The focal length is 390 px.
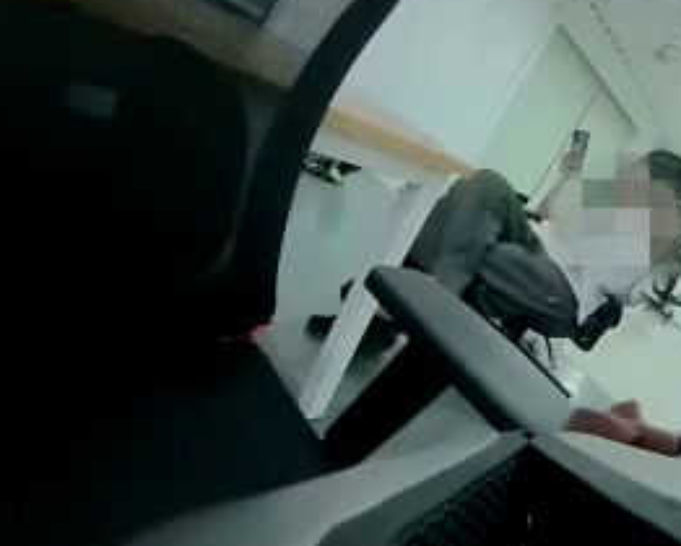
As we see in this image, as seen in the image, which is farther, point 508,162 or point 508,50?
point 508,162

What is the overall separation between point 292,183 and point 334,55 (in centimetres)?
14.8

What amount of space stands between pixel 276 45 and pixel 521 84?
3690 mm

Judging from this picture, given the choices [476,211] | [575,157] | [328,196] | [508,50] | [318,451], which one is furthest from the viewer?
[508,50]

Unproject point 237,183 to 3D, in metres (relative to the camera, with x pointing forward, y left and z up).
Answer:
(0.442, 0.111, 0.092)

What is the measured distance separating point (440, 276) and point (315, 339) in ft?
1.736

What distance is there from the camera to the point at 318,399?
3.344ft

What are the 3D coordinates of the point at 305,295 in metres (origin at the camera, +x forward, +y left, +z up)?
(1.531, 0.128, -0.080)

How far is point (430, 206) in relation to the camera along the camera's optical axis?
751 mm

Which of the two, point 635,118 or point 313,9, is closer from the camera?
point 313,9

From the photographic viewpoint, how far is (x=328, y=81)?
1.426 ft

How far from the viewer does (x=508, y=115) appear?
135.11 inches

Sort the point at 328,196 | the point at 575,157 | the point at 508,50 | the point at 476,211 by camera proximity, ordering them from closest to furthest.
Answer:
the point at 476,211
the point at 575,157
the point at 328,196
the point at 508,50

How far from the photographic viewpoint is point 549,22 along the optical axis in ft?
9.441

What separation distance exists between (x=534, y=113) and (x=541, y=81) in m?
0.346

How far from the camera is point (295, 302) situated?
57.78 inches

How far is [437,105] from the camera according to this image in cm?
306.3

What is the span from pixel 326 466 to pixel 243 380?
0.143 meters

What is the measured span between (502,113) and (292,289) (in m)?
2.921

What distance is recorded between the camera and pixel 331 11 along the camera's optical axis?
1.316 feet

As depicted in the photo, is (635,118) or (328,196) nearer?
(328,196)

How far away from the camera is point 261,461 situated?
414mm

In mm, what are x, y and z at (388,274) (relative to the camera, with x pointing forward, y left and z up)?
(385, -45, -1)
